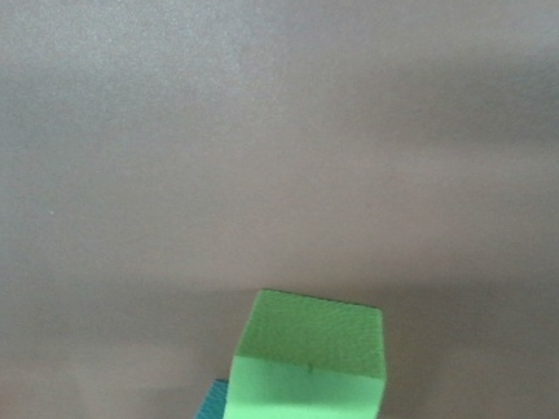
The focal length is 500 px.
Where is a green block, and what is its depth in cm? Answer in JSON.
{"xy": [307, 382], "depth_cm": 19.4}
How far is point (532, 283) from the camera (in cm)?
23.5
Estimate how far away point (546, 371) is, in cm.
25.2
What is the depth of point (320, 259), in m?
0.238
